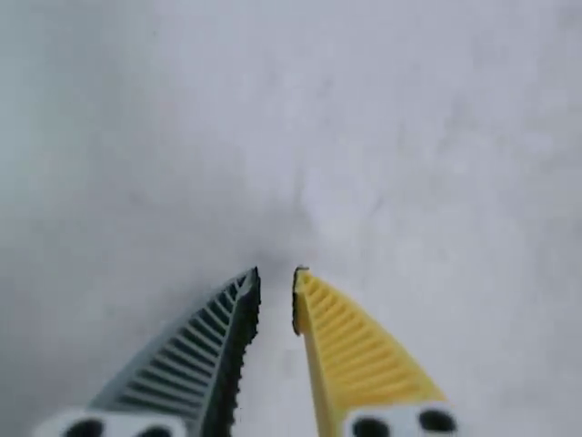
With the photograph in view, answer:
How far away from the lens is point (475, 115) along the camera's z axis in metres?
0.149

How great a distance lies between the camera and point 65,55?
0.164 metres

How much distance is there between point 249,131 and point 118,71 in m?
0.058

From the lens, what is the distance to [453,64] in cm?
15.1

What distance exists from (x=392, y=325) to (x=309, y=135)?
0.248 ft

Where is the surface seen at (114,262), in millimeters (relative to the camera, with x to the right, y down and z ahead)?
(-67, 16, 156)

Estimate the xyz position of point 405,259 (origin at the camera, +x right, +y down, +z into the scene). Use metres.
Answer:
(0.041, 0.014, 0.148)

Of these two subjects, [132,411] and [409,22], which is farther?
[409,22]

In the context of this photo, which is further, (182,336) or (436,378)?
(436,378)

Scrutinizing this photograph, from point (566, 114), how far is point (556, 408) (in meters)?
0.103

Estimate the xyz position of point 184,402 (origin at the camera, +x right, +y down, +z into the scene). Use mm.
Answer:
(-21, 36, 81)

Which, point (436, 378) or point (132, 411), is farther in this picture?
point (436, 378)

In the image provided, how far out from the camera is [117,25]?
0.164m

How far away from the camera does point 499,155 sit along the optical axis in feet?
0.484

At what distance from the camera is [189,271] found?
0.153 meters

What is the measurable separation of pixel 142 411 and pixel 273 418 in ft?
0.267

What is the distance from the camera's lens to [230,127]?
0.156 meters

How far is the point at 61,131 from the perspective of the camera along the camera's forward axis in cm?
16.1

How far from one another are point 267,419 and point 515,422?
0.283 ft

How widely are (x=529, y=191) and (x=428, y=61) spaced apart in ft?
0.195

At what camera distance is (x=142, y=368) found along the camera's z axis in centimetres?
8.8
